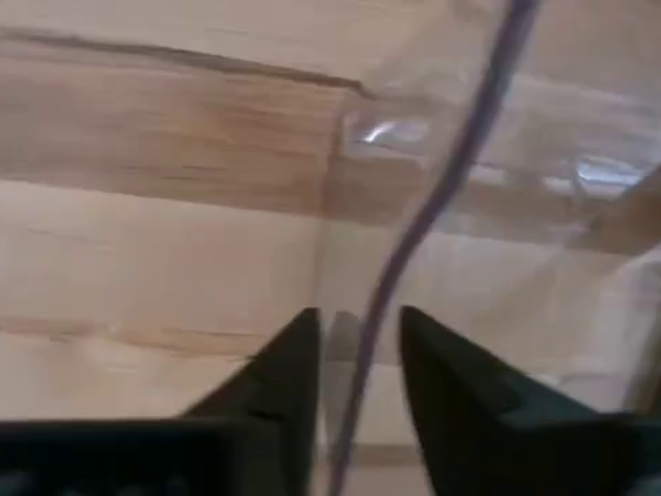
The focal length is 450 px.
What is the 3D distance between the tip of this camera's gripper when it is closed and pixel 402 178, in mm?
61

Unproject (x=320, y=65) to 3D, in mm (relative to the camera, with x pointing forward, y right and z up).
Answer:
(138, -3, 57)

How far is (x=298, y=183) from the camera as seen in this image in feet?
0.478

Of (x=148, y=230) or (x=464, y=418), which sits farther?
(x=148, y=230)

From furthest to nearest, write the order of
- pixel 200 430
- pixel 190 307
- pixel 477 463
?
pixel 190 307
pixel 477 463
pixel 200 430

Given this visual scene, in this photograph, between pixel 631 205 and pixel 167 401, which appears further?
pixel 631 205

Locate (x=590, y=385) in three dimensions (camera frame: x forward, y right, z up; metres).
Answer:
(0.198, 0.115, -0.061)

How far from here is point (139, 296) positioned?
0.144 m

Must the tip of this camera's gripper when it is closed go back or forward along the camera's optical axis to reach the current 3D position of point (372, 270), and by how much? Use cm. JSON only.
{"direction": "forward", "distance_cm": 4.7}

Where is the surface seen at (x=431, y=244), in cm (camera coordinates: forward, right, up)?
(16.0, 3.6, 0.1)

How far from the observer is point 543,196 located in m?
0.167

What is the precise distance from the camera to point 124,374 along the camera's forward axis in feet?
0.489

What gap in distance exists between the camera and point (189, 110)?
5.22 inches

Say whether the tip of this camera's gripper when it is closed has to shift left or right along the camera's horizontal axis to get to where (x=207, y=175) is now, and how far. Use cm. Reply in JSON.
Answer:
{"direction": "left", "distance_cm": 4.7}

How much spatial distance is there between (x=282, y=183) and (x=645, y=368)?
0.611 feet

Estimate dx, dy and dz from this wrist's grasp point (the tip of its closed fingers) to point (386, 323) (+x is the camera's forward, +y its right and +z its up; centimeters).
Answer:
(5.5, 1.2, -0.9)

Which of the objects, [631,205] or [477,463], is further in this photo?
[631,205]

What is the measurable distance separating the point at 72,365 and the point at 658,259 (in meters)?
0.231

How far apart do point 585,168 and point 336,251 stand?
0.101 m

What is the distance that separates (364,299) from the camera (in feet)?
0.523

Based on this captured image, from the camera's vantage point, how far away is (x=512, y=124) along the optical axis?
15.5 centimetres

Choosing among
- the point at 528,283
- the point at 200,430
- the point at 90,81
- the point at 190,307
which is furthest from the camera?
the point at 528,283

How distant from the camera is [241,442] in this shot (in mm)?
36

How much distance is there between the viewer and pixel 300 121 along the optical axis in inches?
5.59

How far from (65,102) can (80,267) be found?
0.050m

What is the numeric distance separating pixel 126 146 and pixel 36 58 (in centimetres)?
3.2

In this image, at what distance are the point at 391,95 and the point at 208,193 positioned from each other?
0.218ft
